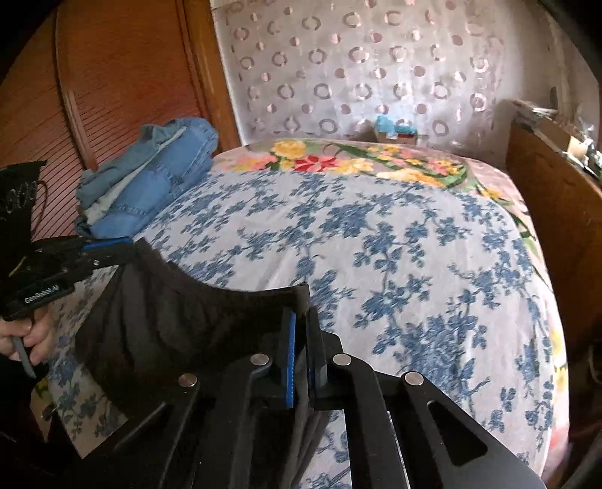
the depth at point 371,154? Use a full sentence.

The distance between the lens and point 371,154 is 107.6 centimeters.

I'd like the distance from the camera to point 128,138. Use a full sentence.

Point 128,138 sits 68.3 centimeters from the camera.

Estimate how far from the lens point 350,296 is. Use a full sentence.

Along the camera's viewing axis, point 350,296 is 19.7 centimeters out.

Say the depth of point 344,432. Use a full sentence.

From the viewpoint of this photo, point 344,432 is 12.1 centimeters away.

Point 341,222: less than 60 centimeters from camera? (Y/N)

Y.

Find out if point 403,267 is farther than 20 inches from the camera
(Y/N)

N.

